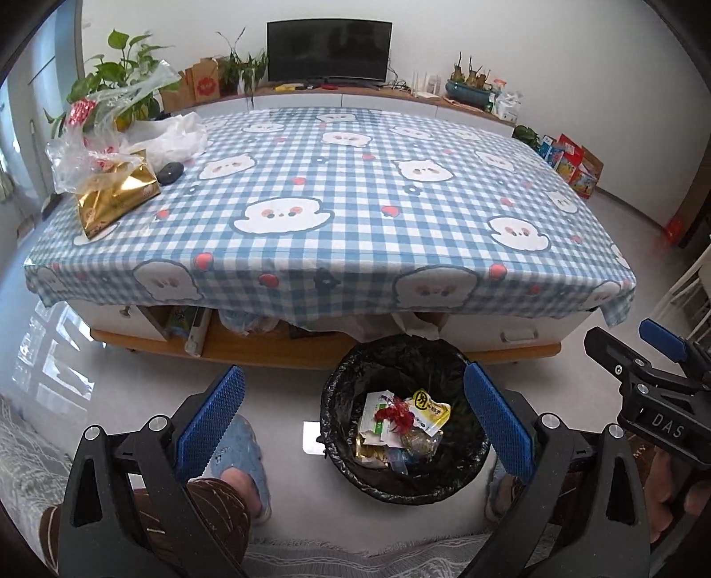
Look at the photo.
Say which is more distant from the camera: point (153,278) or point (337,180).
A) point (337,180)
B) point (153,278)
A)

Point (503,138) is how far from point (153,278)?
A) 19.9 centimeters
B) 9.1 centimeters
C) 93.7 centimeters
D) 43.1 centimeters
C)

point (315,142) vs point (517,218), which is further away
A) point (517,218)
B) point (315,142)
B)

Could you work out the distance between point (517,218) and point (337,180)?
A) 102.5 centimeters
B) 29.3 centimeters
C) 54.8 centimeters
B)

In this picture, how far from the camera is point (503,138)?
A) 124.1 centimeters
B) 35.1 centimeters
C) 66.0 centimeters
C)

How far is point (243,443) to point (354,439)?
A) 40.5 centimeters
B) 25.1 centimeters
B)

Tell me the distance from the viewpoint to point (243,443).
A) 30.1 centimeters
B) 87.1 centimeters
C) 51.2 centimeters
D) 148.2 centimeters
C)

